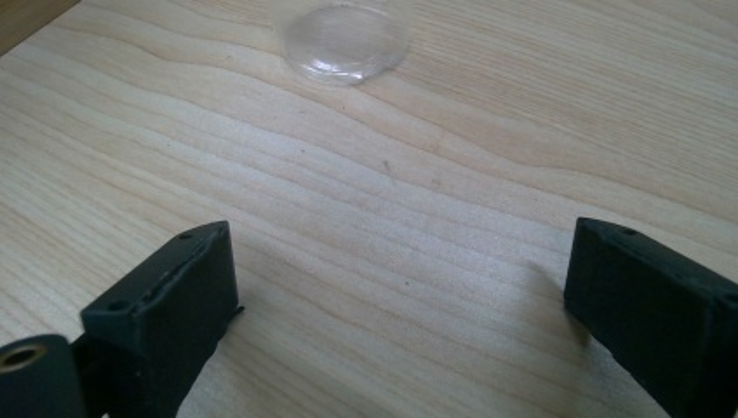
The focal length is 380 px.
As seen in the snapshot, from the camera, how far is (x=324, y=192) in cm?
11.6

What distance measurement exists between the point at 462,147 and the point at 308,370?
3.19 inches

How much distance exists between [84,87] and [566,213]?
169 mm

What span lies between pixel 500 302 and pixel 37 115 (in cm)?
16.1

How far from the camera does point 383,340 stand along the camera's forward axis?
9.6cm

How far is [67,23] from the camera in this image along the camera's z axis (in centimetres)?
15.1

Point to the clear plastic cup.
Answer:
[343,39]

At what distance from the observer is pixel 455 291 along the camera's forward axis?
102 mm

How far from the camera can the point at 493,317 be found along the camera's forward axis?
0.323 feet

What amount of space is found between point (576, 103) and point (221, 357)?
138mm

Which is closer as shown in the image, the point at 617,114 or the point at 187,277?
the point at 187,277

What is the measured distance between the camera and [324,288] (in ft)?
0.335

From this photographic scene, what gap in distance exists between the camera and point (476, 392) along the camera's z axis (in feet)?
0.295

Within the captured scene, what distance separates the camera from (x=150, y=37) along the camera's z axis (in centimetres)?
14.8

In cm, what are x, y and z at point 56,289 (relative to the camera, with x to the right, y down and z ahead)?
(-8.4, 2.2, 10.1)

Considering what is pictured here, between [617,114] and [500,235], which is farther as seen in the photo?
[617,114]

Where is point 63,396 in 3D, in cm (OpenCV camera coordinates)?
(-3.9, 2.4, 4.8)

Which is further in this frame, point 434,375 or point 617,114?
point 617,114
